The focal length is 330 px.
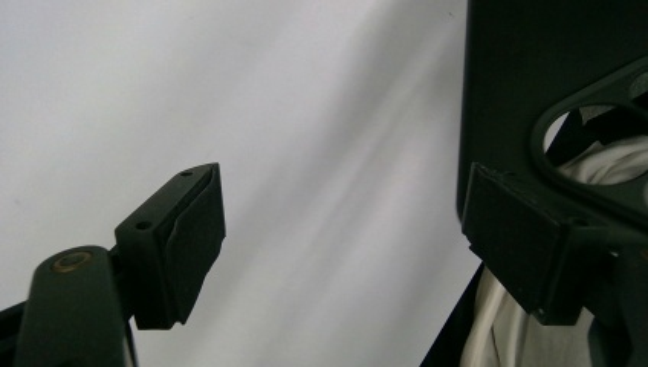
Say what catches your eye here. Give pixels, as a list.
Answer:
- case (537, 78)

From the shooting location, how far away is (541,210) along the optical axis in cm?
7.3

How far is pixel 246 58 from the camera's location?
0.220m

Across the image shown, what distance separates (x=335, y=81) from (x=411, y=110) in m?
0.059

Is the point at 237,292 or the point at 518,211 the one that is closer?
the point at 518,211

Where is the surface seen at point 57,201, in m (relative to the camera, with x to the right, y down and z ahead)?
(-0.160, 0.010, 0.197)

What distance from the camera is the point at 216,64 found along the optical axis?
0.710 feet

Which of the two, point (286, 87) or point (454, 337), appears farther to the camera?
point (454, 337)

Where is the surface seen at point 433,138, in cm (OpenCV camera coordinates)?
(7.9, -3.3, 24.0)

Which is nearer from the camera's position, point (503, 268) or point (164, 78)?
point (503, 268)

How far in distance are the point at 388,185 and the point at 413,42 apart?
0.351ft

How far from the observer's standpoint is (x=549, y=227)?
7.0 centimetres

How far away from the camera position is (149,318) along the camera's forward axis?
0.073 metres

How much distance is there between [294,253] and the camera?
0.220 metres

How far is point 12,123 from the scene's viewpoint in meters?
0.195

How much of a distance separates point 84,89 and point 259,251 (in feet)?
0.482

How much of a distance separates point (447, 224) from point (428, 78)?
107mm

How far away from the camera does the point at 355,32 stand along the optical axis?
0.234 metres
